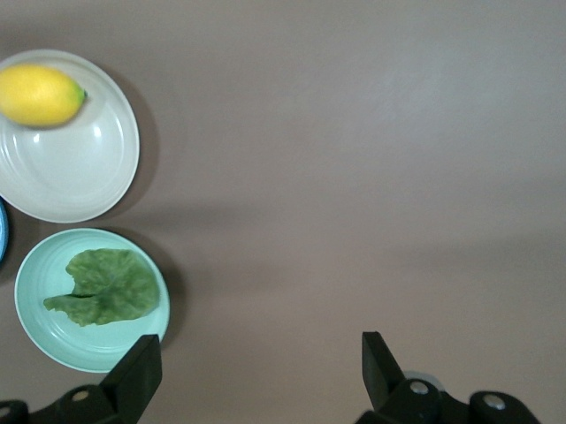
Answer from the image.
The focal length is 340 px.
If a level laser beam moves upward across the image from its bottom, which of the lettuce at (110, 287) or the lemon at (40, 94) does it cross first?
The lettuce.

Would you be wrong to say the lemon at (40, 94) is in neither the centre nor the right of the picture?
No.

With columns numbered from the left edge, is the column shift that would bring the lemon at (40, 94) to the centre positive or negative?
Positive.

If the gripper closed right now aiming at the lettuce at (110, 287), on which side of the gripper, from the camera's view, would the lettuce at (110, 287) be left behind, left or right?
Left.

